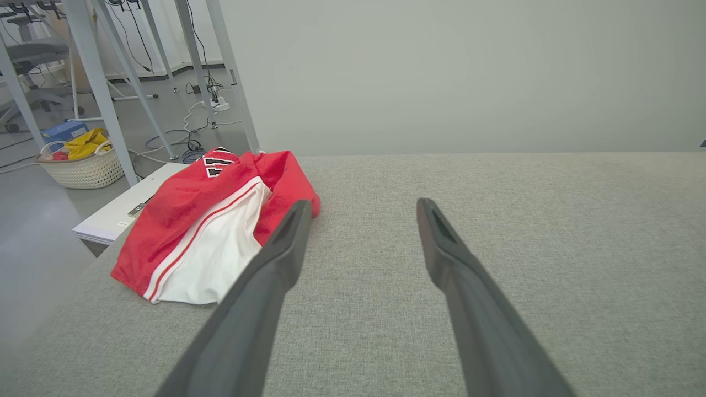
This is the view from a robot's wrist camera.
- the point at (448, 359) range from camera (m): 0.199
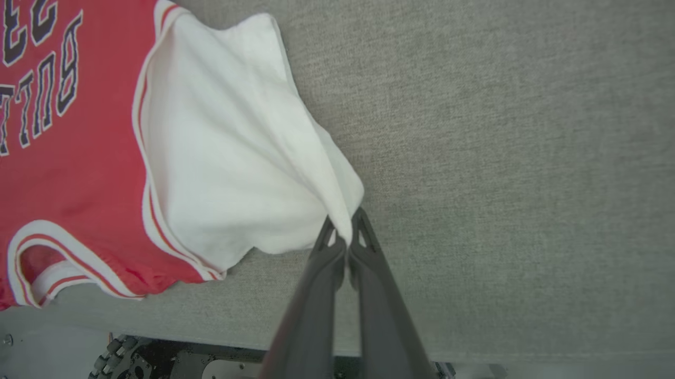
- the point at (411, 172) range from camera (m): 0.125
